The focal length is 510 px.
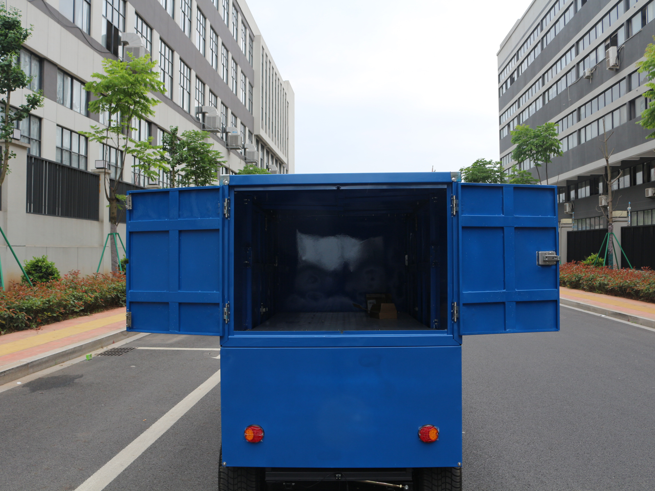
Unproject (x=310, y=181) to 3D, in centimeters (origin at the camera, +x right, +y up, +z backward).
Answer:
(-11, 41, -321)

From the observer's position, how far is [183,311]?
337 centimetres

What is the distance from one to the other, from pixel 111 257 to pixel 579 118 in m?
37.0

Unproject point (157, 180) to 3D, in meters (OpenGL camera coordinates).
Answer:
(-8.73, 3.34, -25.88)

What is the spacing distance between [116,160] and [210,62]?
988 inches

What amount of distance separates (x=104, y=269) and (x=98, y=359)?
38.8 feet

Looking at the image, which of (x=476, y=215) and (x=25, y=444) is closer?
(x=476, y=215)

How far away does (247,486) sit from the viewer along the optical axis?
3276 mm

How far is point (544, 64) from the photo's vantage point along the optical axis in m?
46.9

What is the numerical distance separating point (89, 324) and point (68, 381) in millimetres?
4614

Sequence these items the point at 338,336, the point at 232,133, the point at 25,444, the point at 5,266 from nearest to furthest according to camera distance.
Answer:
1. the point at 338,336
2. the point at 25,444
3. the point at 5,266
4. the point at 232,133

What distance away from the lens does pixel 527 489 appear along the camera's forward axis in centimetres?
374

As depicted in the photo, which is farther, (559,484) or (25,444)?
(25,444)

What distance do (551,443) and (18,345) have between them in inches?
330

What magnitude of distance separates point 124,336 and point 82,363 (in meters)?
2.37

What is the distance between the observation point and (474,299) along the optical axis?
10.8ft

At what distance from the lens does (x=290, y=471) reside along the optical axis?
3194 millimetres

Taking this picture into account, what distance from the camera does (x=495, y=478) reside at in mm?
3907

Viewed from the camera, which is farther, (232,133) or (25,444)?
(232,133)

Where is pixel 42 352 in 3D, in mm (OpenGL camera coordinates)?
(-4625, -1732, -8111)

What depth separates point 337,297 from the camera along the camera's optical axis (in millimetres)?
5466

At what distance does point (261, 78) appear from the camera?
55446 mm

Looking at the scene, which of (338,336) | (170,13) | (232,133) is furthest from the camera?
(232,133)
